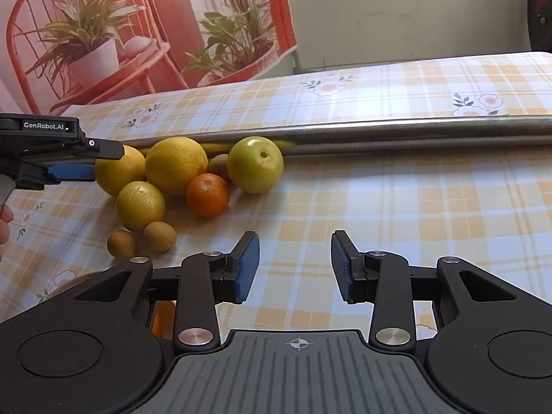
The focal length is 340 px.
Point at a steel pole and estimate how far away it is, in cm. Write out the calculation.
Position in the image: (400, 131)
Opposite edges: (427, 118), (428, 148)
Span in the image = sqrt((428 - 427)**2 + (148 - 118)**2) = 30 px
Real span ~ 2.5 cm
Depth = focal length * real span / span in the image = 340 * 2.5 / 30 = 28.3 cm
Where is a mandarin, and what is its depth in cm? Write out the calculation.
Position in the image: (208, 201)
Opposite edges: (203, 217), (211, 173)
Span in the image = sqrt((211 - 203)**2 + (217 - 173)**2) = 45 px
Real span ~ 3.7 cm
Depth = focal length * real span / span in the image = 340 * 3.7 / 45 = 28.0 cm
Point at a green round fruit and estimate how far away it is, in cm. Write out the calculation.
Position in the image: (256, 165)
Opposite edges: (233, 185), (273, 142)
Span in the image = sqrt((273 - 233)**2 + (185 - 142)**2) = 59 px
Real span ~ 4.8 cm
Depth = focal length * real span / span in the image = 340 * 4.8 / 59 = 27.7 cm
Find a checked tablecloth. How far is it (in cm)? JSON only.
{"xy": [468, 228], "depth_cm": 21.2}
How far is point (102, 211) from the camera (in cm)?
32.0
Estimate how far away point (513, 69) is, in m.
0.34
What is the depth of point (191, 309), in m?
0.07
